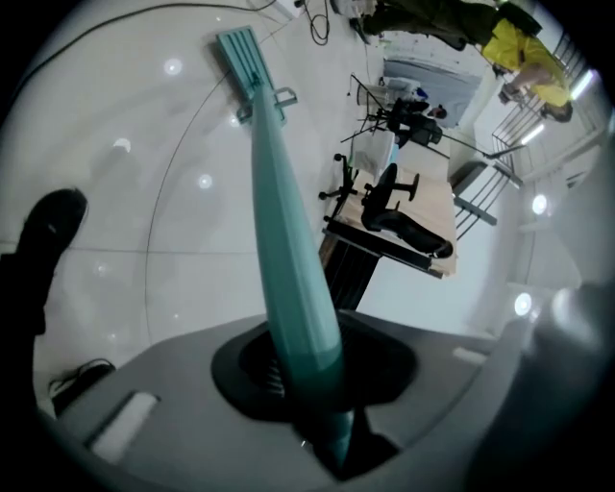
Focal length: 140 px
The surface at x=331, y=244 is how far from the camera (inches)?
68.8

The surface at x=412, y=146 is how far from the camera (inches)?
93.8

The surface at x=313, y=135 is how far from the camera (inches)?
28.3

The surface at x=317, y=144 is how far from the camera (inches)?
31.1

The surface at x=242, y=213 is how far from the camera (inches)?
20.3

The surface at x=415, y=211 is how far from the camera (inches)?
78.4

